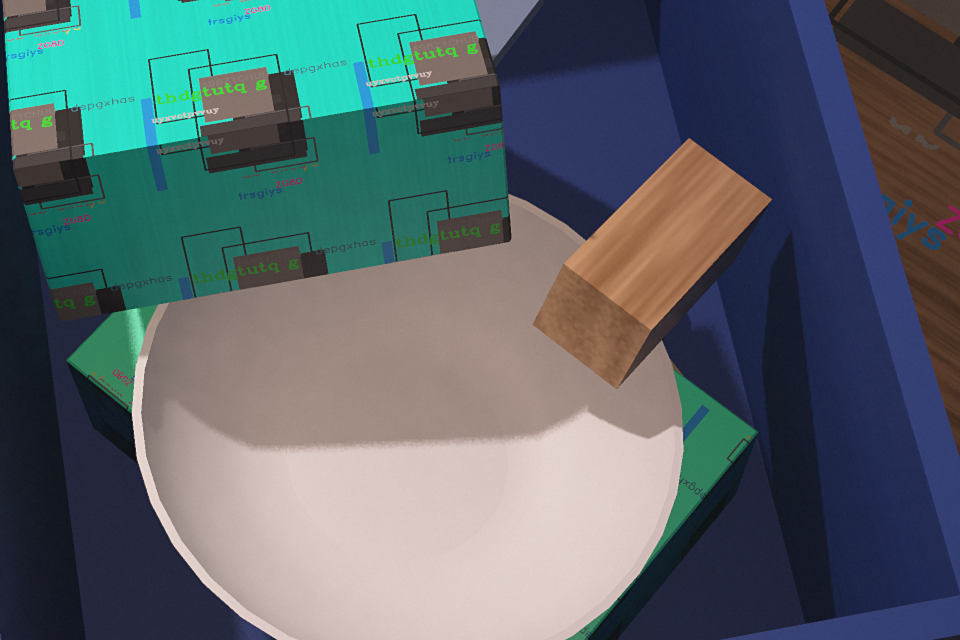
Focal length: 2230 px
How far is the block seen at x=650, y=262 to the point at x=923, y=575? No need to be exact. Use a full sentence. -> distance from the block seen at x=650, y=262 to the point at x=923, y=575 is roughly 14cm
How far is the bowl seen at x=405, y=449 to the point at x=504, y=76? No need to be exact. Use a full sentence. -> distance from the bowl seen at x=405, y=449 to the point at x=504, y=76 is roughly 24cm
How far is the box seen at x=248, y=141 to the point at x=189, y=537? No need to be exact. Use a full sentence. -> distance from the box seen at x=248, y=141 to the point at x=189, y=537 is roughly 13cm
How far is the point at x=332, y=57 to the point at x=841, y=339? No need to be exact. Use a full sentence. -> distance from the point at x=332, y=57 to the point at x=841, y=339 is roughly 19cm
